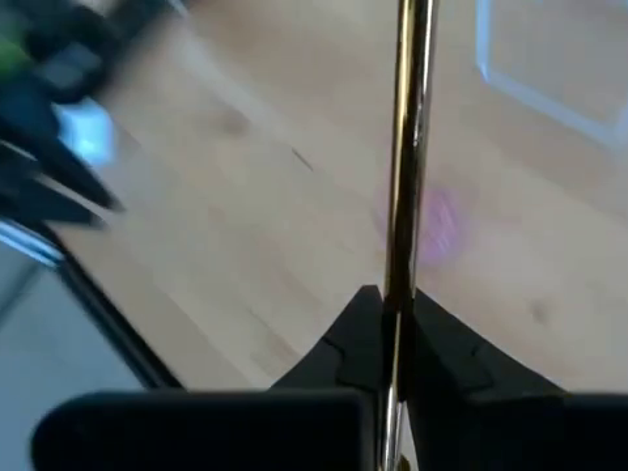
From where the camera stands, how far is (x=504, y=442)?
0.150 ft

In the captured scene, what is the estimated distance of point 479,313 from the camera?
315 mm

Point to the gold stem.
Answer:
[408,144]

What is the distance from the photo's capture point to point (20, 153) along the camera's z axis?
0.237m

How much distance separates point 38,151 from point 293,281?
212mm

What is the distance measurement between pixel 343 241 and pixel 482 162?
135mm

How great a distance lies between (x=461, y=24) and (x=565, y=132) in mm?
143

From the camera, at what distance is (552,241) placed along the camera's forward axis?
307mm

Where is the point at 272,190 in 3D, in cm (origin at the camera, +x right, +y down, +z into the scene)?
(-3.8, -4.3, 41.4)

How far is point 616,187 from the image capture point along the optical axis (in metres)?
0.298

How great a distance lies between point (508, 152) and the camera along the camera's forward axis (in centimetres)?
33.5

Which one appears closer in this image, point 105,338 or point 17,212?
point 17,212

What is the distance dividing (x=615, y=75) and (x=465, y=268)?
19.8cm

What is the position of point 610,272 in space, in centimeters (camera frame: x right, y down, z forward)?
(21.5, 2.7, 28.7)

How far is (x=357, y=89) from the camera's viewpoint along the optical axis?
404 mm

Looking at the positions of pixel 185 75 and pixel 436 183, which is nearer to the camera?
pixel 436 183

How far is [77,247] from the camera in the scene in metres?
0.496

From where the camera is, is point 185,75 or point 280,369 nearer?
point 280,369
